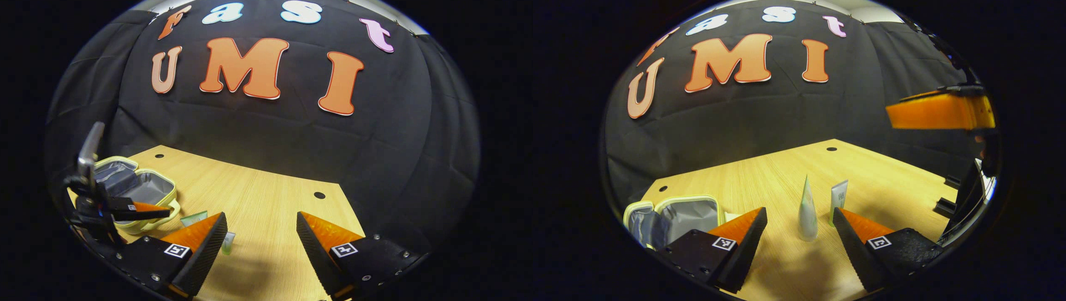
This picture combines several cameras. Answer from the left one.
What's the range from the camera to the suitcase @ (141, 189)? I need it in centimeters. About 36.3 cm.
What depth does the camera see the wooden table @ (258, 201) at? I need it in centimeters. About 48.9 cm.
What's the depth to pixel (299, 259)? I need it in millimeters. About 267 mm.
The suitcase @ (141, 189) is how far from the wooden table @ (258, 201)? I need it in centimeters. About 43.3 cm.
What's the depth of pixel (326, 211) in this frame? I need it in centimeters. About 47.0 cm.
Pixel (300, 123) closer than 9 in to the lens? No.
